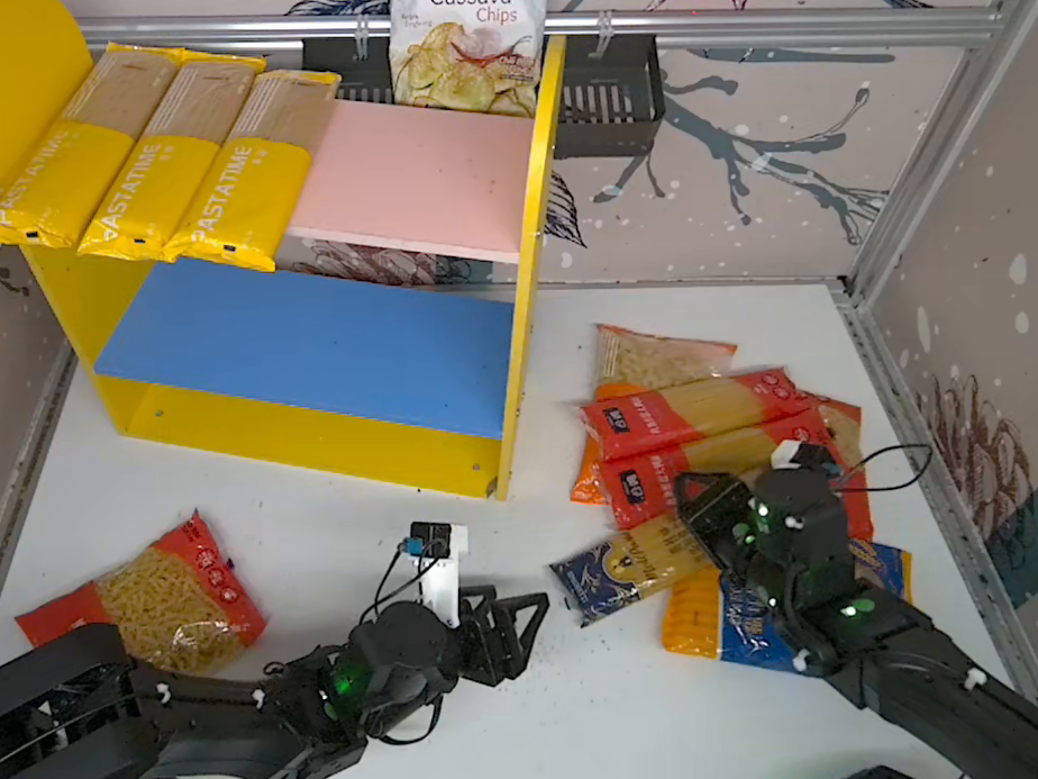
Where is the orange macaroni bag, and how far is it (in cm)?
(627, 360), 108.7 cm
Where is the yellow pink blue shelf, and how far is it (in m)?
(390, 335), 0.987 m
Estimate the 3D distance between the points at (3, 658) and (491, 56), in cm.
84.3
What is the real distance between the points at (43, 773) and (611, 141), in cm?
81.0
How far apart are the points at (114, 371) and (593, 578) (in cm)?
59.6
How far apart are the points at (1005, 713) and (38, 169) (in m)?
0.85
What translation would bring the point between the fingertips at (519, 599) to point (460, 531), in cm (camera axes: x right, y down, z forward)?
-6.1, -8.1, -6.0
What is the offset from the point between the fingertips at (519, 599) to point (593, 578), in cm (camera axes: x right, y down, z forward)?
9.1, 0.3, 9.0
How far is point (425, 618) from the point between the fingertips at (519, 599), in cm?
18.6
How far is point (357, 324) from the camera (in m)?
1.03
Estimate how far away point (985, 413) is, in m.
1.01
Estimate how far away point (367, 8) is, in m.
0.97
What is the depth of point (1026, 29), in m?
0.93
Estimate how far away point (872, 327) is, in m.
1.25
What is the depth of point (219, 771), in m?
0.56
